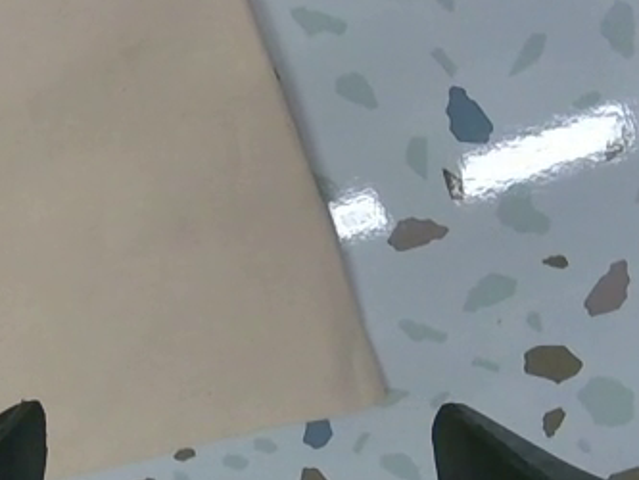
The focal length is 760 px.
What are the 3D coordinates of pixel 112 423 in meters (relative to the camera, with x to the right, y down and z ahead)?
(-0.091, 0.080, 0.318)

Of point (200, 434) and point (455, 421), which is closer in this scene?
point (455, 421)

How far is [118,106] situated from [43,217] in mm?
55

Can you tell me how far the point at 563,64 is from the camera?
259 mm

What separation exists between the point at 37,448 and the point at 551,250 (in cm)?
20.1

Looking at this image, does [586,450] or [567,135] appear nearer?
[567,135]

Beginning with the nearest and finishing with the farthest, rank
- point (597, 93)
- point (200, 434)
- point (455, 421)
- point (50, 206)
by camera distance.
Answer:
point (455, 421) → point (597, 93) → point (50, 206) → point (200, 434)

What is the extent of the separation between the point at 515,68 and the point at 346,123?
5.7 cm

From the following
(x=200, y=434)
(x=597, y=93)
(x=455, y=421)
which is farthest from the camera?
(x=200, y=434)

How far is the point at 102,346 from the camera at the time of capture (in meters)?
0.305

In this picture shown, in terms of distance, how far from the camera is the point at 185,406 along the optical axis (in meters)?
0.311

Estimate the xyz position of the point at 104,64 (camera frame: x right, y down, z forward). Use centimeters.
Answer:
(-7.6, -6.2, 26.9)

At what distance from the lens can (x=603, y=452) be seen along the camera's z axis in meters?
0.304

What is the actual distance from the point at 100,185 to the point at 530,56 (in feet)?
0.515

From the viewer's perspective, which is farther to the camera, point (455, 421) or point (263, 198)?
point (263, 198)

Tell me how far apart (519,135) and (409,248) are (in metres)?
0.054

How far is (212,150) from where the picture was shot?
0.906ft

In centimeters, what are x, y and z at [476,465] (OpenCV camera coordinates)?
(2.5, 3.6, 12.1)

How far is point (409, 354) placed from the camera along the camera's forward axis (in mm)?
297

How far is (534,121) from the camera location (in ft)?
0.872

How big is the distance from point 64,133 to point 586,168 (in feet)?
0.608

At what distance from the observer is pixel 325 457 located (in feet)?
1.035

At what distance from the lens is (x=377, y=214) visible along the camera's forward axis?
28.0cm
